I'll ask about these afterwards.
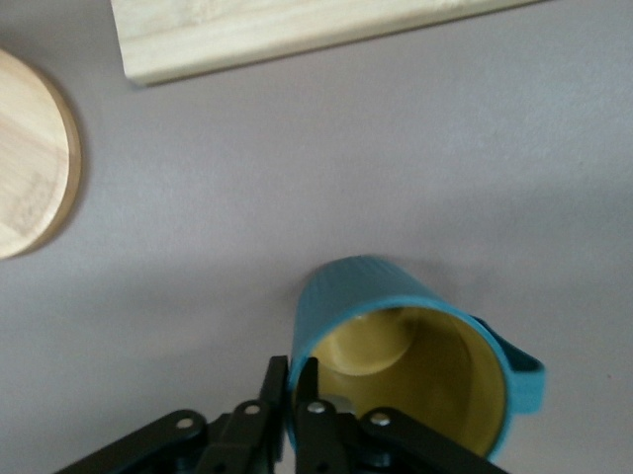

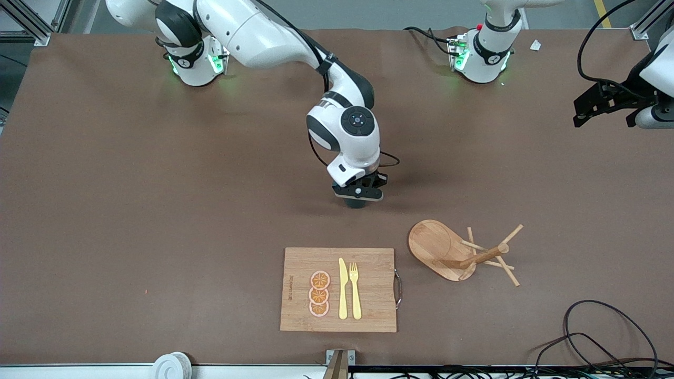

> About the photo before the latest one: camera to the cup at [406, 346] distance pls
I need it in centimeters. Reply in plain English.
Around 22.2cm.
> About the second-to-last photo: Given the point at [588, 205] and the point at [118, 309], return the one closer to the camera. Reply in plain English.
Looks like the point at [588, 205].
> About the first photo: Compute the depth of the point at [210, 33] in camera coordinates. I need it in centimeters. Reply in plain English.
The depth is 21.1cm.
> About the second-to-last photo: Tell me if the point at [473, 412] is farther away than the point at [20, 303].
no
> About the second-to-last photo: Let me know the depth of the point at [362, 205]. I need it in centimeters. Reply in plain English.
About 22.3cm from the camera.
